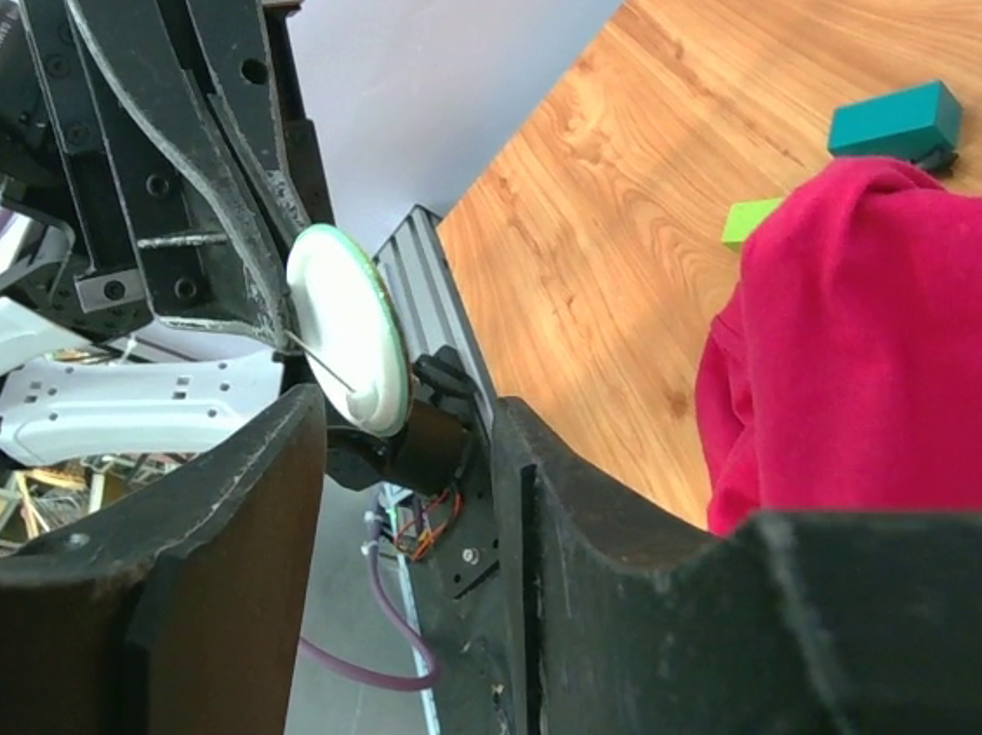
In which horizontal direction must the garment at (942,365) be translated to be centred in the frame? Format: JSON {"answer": "left"}
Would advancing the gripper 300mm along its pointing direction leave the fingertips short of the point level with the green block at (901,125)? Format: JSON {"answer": false}
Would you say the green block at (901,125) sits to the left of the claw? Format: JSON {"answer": false}
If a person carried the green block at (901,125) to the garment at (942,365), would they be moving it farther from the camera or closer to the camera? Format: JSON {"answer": "closer"}
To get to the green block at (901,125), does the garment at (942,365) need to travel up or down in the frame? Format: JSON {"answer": "up"}
